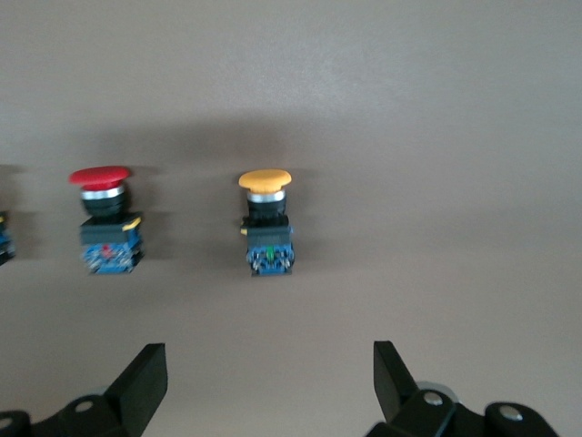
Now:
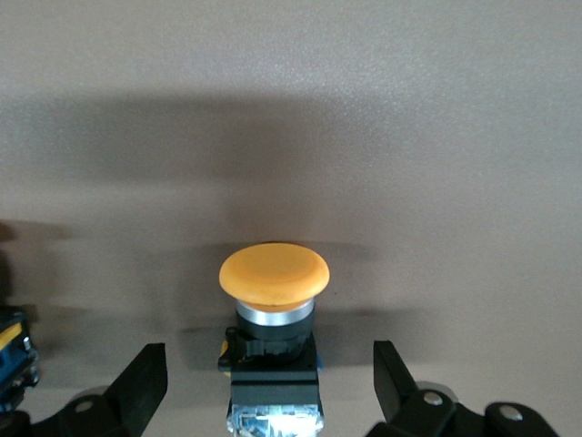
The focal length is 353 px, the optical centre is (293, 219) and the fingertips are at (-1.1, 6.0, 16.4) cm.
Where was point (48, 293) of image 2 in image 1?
[149, 204]
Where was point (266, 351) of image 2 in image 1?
[263, 216]
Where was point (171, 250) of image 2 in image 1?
[210, 176]
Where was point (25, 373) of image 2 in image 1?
[140, 248]
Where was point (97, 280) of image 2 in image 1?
[174, 196]
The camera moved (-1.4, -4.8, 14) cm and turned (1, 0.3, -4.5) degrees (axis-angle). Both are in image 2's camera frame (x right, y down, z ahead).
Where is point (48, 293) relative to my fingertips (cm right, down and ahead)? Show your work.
Same point in image 1: (149, 204)
Lens distortion: small
Without the rotation = (149, 204) rotated by (-1, -0.3, 4.5) degrees = (148, 199)
Shift in x = 148 − 48 = 100 px
Pixels from centre = 148 − 293 = -145 px
Depth = (focal length × move right − pixels from centre × move ahead) / shift = (353 × (-1.4) − (-145) × 14) / 100 = (-494.2 − (-2030)) / 100 = 1535.8 / 100 = 15.4 cm
Right of the camera = (x − centre x) × depth / focal length = (48 − 293) × 15.4 / 353 = -10.7 cm
Down from the camera = (y − centre y) × depth / focal length = (293 − 219) × 15.4 / 353 = 3.2 cm
From the fingertips = (right, down, depth) − fingertips = (-10.7, 3.2, 15.4) − (-1.1, 6.0, 16.4) = (-9.6, -2.8, -1.0) cm
Between the fingers? no
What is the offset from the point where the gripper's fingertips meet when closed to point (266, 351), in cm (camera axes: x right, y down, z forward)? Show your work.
Same point in image 1: (263, 216)
Lens distortion: small
Without the rotation = (263, 216) rotated by (-1, -0.3, 4.5) degrees = (261, 220)
Shift in y = 220 − 351 = -131 px
Pixels from centre = 220 − 219 = 1 px
Depth = (focal length × move down − pixels from centre × move ahead) / shift = (353 × (-4.8) − 1 × 14) / (-131) = (-1694.4 − 14) / (-131) = -1708.4 / (-131) = 13.0 cm
Right of the camera = (x − centre x) × depth / focal length = (266 − 293) × 13.0 / 353 = -1.0 cm
Down from the camera = (y − centre y) × depth / focal length = (351 − 219) × 13.0 / 353 = 4.9 cm
From the fingertips = (right, down, depth) − fingertips = (-1.0, 4.9, 13.0) − (-1.1, 6.0, 16.4) = (0.1, -1.1, -3.4) cm
Between the fingers? maybe
